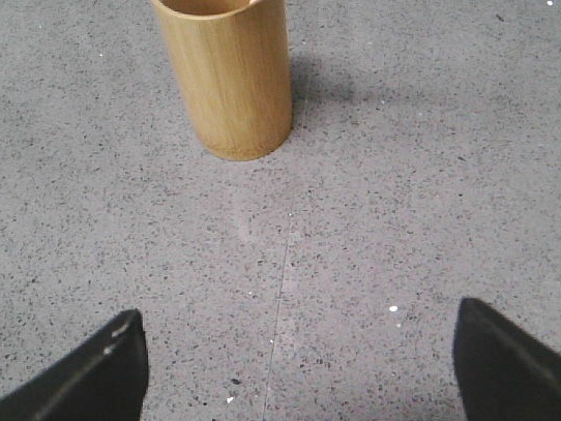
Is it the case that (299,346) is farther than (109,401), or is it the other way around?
(299,346)

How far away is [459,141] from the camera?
384 millimetres

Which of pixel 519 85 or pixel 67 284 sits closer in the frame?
pixel 67 284

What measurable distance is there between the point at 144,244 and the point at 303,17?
269mm

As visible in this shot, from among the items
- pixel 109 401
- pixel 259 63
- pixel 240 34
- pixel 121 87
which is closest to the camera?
pixel 109 401

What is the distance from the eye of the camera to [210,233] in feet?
1.177

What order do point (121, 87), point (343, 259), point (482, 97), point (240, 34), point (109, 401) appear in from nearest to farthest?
1. point (109, 401)
2. point (240, 34)
3. point (343, 259)
4. point (482, 97)
5. point (121, 87)

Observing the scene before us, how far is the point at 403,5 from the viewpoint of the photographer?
0.479m

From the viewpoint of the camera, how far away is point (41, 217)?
379 mm

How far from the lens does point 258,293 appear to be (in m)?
0.331

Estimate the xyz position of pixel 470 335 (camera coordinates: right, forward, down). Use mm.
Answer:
(39, 104, 26)

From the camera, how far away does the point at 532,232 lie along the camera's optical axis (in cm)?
33.6

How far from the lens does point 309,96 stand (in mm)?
423

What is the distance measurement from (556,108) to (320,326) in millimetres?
258

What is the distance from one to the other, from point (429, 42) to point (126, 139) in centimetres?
27.4

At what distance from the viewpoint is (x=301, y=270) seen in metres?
0.337

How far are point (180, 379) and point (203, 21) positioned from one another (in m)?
0.206

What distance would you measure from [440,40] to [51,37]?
36.3 cm

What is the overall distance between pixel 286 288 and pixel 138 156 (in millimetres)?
165

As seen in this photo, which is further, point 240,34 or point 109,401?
point 240,34

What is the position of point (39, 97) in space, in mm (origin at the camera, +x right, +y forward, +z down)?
(-207, 450, -97)

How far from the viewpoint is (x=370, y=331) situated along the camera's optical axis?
1.017 feet

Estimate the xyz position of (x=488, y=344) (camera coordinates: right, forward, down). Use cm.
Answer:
(4.0, 9.6, 2.6)
